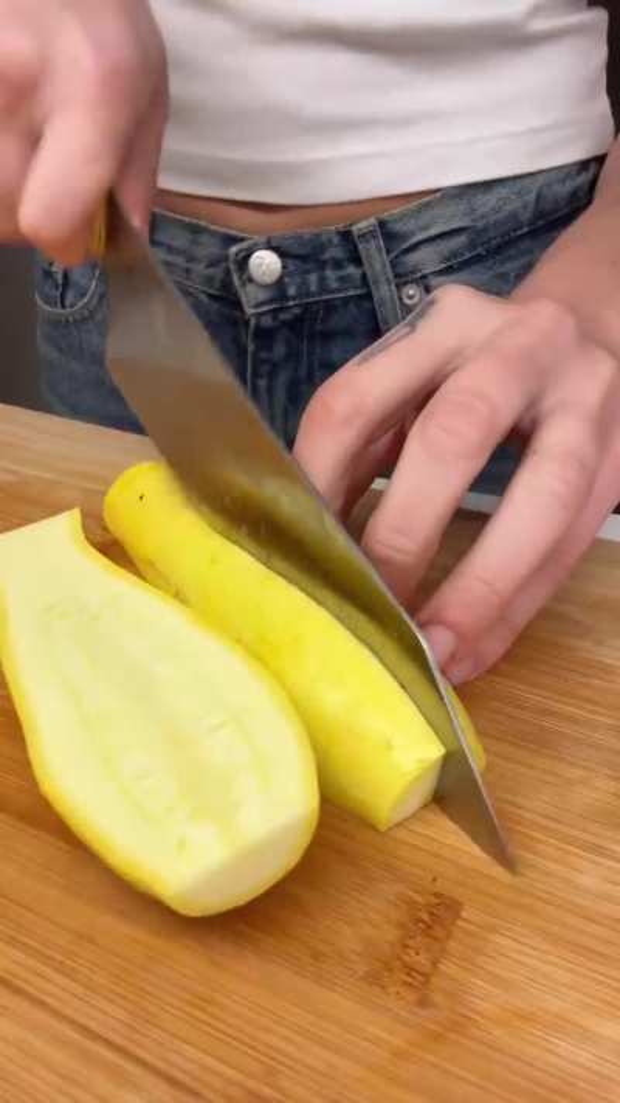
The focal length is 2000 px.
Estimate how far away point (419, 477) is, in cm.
70.9
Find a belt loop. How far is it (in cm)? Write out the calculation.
Pixel: (378, 273)
Edges: (365, 219), (392, 328)
Apparent span = √((392 − 365)² + (328 − 219)²) = 112 px
Real span ≈ 4.9 cm
Distance = focal length × real span / apparent span = 2000 × 4.9 / 112 = 87.5 cm
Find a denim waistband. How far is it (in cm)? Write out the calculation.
Pixel: (374, 239)
Edges: (175, 276), (588, 199)
Apparent span = √((588 − 175)² + (276 − 199)²) = 420 px
Real span ≈ 18.6 cm
Distance = focal length × real span / apparent span = 2000 × 18.6 / 420 = 88.6 cm
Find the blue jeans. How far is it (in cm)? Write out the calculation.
Pixel: (310, 293)
Edges: (41, 363), (589, 200)
Apparent span = √((589 − 41)² + (363 − 200)²) = 572 px
Real span ≈ 25.7 cm
Distance = focal length × real span / apparent span = 2000 × 25.7 / 572 = 89.9 cm
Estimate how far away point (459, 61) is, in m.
0.868
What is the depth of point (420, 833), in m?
0.696
